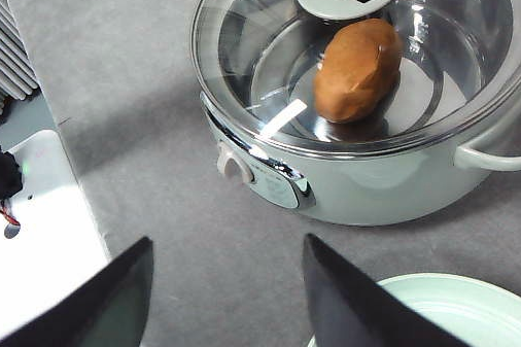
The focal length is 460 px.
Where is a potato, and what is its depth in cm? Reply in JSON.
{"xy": [359, 69], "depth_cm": 35.0}
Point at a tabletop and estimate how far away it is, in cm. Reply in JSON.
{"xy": [124, 29], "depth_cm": 60.3}
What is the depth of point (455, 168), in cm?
29.9
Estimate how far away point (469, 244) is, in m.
0.364
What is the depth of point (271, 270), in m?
0.397
